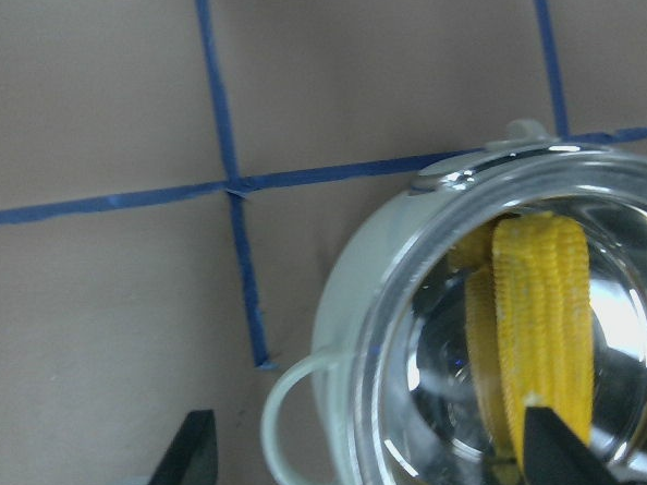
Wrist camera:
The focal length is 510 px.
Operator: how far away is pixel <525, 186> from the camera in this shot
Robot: 25.8 cm.
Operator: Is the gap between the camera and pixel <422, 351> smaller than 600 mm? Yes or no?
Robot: Yes.
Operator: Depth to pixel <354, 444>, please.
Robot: 24.0 cm.
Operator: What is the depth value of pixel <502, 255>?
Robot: 30.5 cm.
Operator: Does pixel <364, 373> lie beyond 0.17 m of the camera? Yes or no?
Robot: Yes.
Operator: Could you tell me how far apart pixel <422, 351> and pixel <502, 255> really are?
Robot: 8.5 cm.
